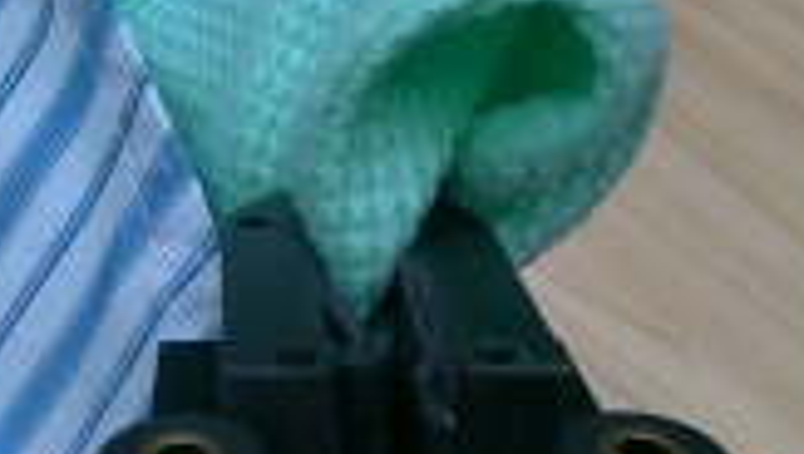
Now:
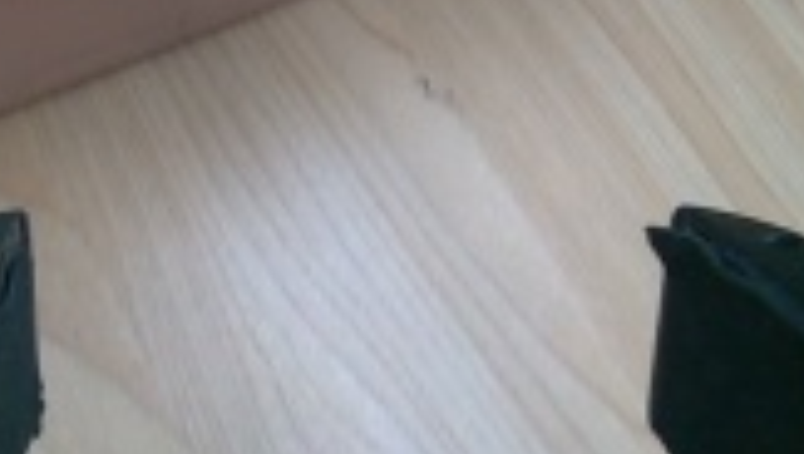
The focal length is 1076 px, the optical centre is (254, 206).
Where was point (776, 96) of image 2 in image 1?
[719, 73]
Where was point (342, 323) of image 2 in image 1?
hidden
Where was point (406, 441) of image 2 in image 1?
hidden
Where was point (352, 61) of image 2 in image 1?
hidden
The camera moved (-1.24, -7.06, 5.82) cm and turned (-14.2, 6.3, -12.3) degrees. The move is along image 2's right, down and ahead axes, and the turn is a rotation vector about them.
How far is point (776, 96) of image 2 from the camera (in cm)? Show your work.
In image 1: (719, 73)
Lens distortion: small
Corrected for the turn = (719, 73) rotated by (14.2, -6.3, 12.3) degrees = (651, -104)
Shift in y = -104 − 96 = -200 px
Pixels from centre = -104 − 206 = -310 px
Depth = (focal length × move down − pixels from centre × move ahead) / shift = (1076 × (-7.06) − (-310) × 5.82) / (-200) = (-7596.56 − (-1804.2)) / (-200) = -5792.36 / (-200) = 29.0 cm
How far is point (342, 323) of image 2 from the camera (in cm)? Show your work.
In image 1: hidden, so can't triangulate
Estimated depth ≈ 23.8 cm
